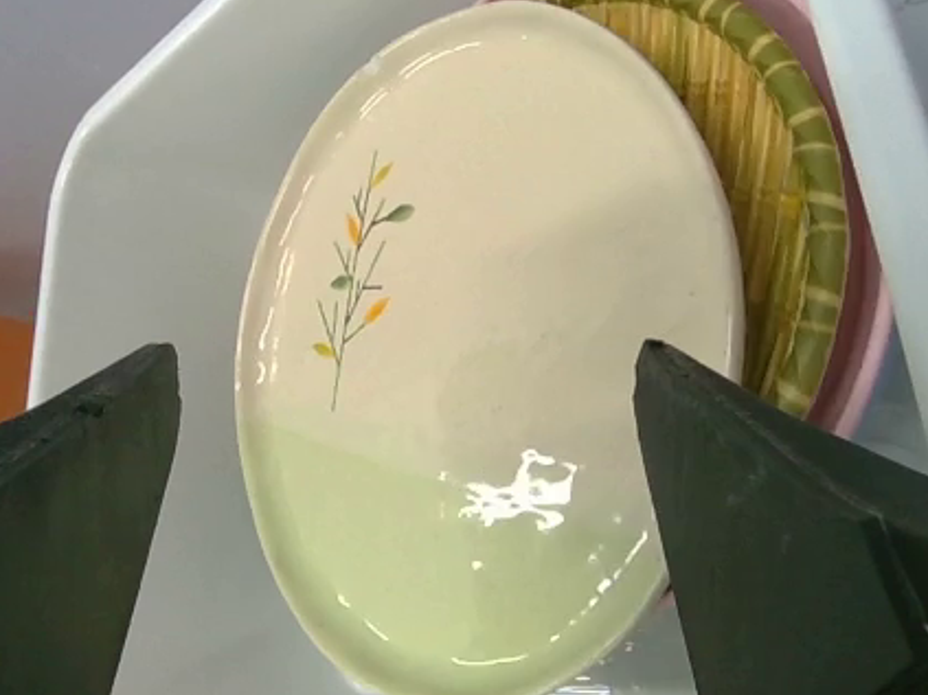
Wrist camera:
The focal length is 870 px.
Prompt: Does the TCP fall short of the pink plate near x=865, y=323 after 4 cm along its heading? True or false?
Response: false

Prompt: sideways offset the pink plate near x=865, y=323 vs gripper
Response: right: 9.5 cm

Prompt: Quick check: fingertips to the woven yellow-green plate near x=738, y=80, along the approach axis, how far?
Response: ~8.7 cm

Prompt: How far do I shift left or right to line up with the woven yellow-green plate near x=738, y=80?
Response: right: 8.0 cm

